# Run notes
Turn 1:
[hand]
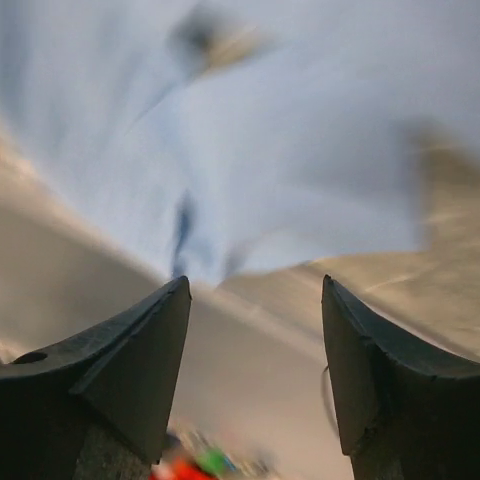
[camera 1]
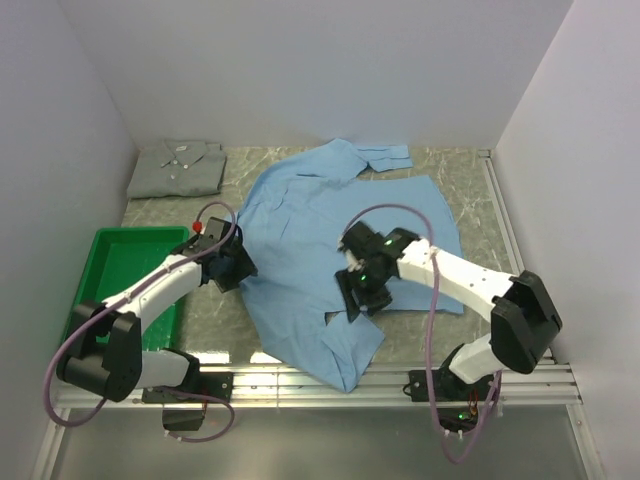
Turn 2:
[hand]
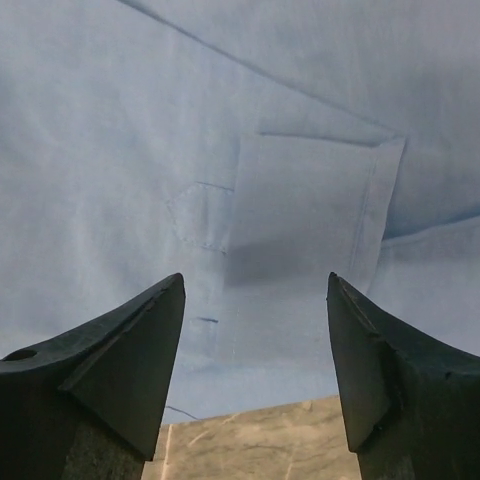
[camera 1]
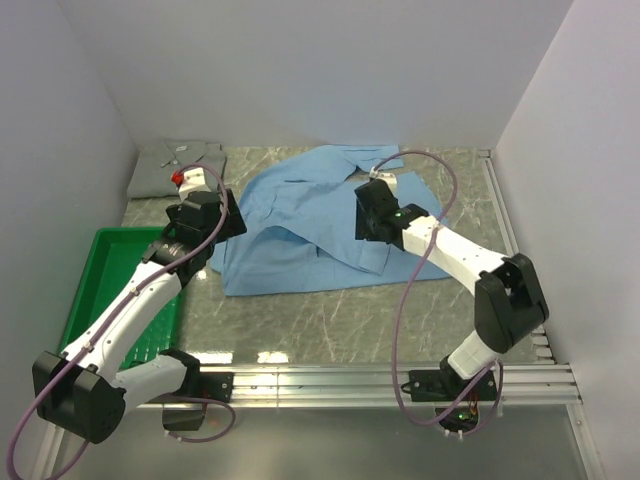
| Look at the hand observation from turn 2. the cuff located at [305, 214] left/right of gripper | right |
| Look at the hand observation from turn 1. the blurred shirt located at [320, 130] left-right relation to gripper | right |
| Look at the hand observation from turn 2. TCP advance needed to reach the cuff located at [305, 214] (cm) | 5.1 |
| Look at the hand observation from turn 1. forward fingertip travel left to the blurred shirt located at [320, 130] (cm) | 7.6 |
